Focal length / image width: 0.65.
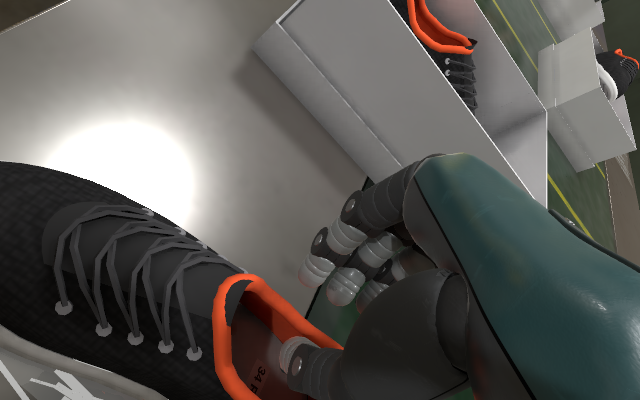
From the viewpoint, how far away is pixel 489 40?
1.481 feet

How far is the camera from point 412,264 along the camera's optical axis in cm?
19.4

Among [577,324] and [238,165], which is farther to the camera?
[238,165]

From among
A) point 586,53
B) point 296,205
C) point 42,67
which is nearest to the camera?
point 42,67

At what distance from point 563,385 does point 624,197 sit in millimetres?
1404

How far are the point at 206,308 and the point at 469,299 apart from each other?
0.348 feet

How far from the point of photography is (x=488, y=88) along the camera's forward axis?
0.49 m

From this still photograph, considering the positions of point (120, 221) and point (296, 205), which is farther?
point (296, 205)

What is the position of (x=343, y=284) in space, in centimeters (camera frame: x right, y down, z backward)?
(1.1, 4.0, -20.0)

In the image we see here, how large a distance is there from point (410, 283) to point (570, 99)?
904 mm

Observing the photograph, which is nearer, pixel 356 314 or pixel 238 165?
pixel 238 165

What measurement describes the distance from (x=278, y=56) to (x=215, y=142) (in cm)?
10.3

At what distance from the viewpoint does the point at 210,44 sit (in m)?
0.33

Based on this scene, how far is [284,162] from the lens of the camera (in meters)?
0.34

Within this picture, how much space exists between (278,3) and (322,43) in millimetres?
101

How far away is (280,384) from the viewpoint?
239 millimetres

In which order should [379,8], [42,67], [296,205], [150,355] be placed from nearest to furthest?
1. [150,355]
2. [42,67]
3. [379,8]
4. [296,205]

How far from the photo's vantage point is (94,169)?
0.783 feet

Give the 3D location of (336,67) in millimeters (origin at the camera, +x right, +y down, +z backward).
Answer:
(14, -109, -345)

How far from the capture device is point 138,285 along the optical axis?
16.0 centimetres

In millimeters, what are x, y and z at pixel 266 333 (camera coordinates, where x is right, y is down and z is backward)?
(-31, 78, -244)

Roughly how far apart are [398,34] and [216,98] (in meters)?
0.14

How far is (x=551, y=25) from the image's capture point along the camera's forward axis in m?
1.27
